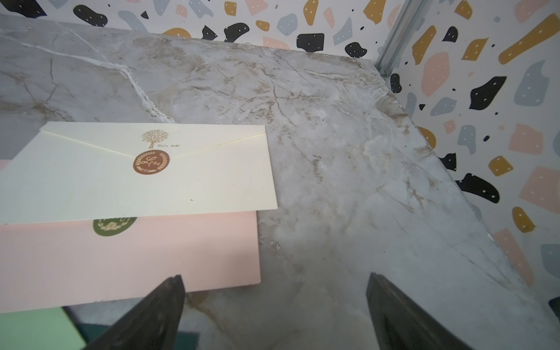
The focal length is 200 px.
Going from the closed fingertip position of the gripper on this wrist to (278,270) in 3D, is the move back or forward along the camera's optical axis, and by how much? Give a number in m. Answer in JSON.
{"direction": "forward", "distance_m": 0.052}

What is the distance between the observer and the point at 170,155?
191mm

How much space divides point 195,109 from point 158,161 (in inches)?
3.25

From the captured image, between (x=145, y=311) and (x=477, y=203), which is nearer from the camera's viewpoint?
(x=145, y=311)

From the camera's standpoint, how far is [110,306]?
12.2 centimetres

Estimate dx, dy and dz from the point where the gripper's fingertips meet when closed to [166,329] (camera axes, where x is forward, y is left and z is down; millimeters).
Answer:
(-13, 47, 10)

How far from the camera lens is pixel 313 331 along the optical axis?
12.9cm

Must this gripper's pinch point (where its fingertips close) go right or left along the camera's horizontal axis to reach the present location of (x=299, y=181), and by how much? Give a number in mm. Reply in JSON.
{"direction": "right", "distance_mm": 24}

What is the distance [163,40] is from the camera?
1.064 feet

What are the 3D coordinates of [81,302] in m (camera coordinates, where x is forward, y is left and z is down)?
(0.121, 0.120, 0.075)

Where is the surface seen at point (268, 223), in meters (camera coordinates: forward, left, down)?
(0.168, 0.006, 0.040)

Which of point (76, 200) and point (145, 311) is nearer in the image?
point (145, 311)

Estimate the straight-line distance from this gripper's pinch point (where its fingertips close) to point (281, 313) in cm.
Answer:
5.3

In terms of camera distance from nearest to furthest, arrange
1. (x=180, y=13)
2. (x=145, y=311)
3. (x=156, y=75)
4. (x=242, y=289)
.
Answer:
1. (x=145, y=311)
2. (x=242, y=289)
3. (x=156, y=75)
4. (x=180, y=13)

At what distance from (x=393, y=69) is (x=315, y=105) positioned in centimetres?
27.6

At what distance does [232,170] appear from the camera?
0.629ft

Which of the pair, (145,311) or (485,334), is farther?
(485,334)

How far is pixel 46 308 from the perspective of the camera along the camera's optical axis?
11.7 cm

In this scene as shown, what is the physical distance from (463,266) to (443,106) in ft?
0.845

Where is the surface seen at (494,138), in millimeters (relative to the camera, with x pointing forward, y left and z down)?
(255, -285, -43)

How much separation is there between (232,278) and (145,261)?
6.3 cm

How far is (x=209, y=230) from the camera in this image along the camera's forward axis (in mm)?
155

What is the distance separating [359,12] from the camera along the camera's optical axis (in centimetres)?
36.9

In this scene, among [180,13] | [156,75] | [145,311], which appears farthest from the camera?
[180,13]

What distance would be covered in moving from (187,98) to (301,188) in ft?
0.588

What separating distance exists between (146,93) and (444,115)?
1.446 feet

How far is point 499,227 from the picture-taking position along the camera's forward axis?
245mm
